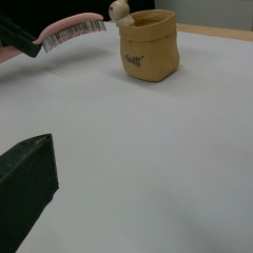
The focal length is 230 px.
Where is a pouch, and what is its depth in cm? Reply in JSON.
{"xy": [151, 48], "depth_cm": 28.5}
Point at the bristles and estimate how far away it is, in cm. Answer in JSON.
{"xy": [73, 31], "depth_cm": 39.0}
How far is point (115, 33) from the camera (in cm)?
53.3
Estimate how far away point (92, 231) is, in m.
0.165
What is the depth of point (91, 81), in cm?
35.5
